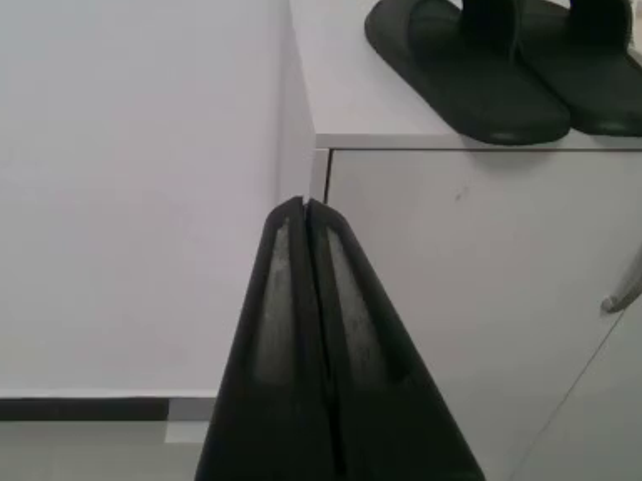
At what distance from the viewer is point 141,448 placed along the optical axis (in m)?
0.989

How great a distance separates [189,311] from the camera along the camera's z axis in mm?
857

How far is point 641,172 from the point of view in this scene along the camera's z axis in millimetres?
393

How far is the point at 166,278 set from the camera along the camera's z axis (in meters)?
0.805

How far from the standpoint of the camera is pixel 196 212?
735 mm

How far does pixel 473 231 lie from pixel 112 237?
1.742 feet

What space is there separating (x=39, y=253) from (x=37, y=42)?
12.35 inches

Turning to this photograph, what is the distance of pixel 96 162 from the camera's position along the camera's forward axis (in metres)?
0.668

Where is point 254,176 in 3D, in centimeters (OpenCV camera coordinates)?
(-9.0, -8.5, 70.9)

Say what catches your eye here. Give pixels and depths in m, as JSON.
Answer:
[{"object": "black slippers", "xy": [522, 55], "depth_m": 0.417}, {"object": "cabinet", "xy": [530, 318], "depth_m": 0.483}]

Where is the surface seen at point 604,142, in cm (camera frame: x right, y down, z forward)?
(18.1, -6.3, 37.1)

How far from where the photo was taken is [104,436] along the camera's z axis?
991 millimetres

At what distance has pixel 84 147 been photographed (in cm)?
65.3

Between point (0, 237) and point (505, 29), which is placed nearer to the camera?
point (505, 29)

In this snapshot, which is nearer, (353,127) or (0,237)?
(353,127)

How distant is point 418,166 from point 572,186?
0.376 ft

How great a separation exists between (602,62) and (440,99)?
5.75 inches

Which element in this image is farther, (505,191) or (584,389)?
(584,389)
